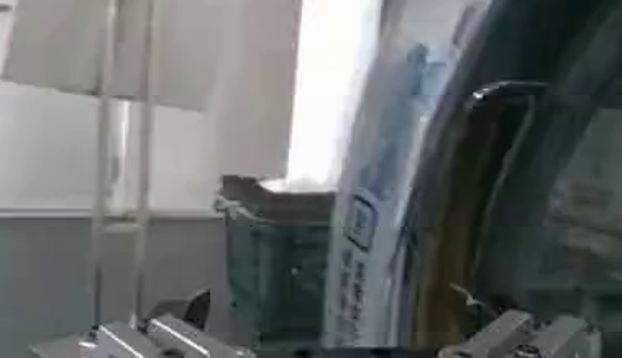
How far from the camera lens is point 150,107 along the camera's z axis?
132.7cm

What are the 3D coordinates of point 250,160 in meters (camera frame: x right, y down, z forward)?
(-0.373, -0.116, 3.345)

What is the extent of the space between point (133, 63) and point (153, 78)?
5.7 cm

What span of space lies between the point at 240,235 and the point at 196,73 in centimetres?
50.1

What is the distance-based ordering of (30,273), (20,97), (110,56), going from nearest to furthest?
(110,56) < (30,273) < (20,97)

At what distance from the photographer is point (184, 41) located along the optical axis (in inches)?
53.11

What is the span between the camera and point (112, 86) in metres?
1.252

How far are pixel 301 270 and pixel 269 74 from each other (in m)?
2.008

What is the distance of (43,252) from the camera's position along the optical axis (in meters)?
2.224

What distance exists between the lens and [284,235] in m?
1.483

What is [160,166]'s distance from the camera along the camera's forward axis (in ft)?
10.493

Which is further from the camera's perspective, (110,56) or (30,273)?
(30,273)

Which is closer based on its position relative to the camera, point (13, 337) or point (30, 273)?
point (13, 337)

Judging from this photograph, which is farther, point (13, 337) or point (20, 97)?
point (20, 97)

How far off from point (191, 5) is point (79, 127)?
1.788m

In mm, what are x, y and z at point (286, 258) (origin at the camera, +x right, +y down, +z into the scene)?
(-68, 217, 1496)

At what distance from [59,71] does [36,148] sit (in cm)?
182.9

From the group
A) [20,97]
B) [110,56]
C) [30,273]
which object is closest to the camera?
[110,56]

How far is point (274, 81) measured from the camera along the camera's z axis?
10.890ft

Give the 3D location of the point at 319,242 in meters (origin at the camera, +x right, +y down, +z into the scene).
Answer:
(0.023, 0.174, 1.513)

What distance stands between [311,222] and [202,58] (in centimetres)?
52.2

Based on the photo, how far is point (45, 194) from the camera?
284.8 centimetres

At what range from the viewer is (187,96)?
1.405 m
